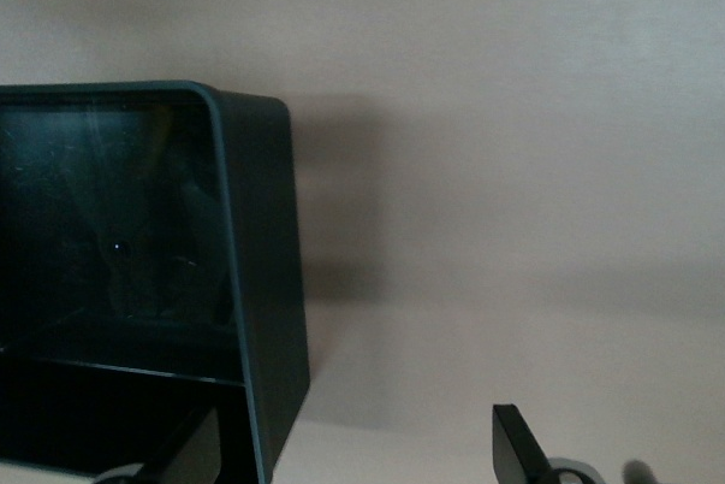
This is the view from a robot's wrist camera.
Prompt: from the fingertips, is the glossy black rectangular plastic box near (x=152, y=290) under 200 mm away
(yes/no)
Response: No

